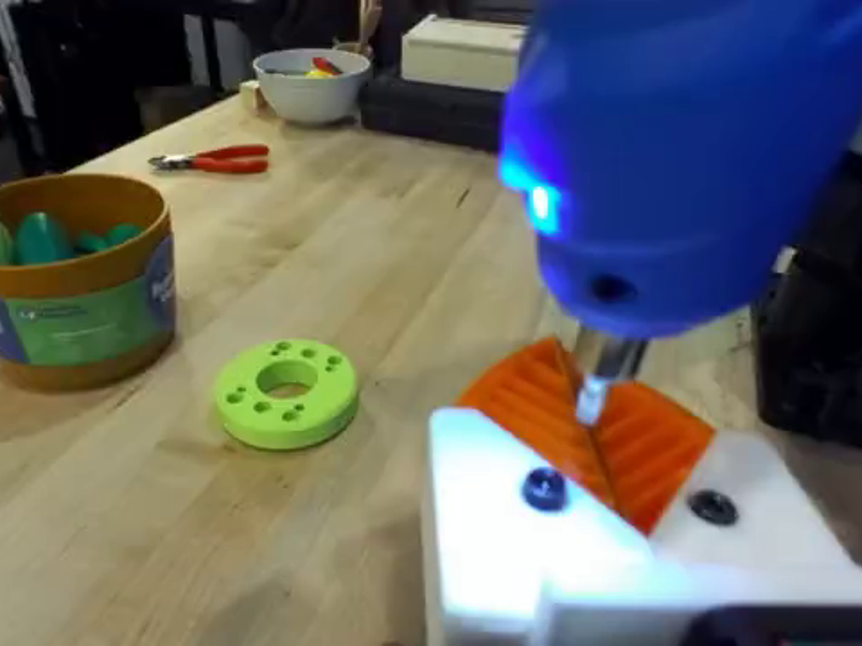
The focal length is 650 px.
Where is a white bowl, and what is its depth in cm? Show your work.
Location: (309, 81)
Edges: (259, 87), (360, 87)
Apparent size = 360 − 259 = 101 px
Real size ≈ 12.7 cm
Depth = focal length × real size ÷ apparent size = 650 × 12.7 ÷ 101 = 81.7 cm
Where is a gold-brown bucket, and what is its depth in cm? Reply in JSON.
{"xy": [56, 270], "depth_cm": 36.5}
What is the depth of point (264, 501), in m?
0.356
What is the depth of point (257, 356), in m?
0.428
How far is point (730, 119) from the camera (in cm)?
7.3
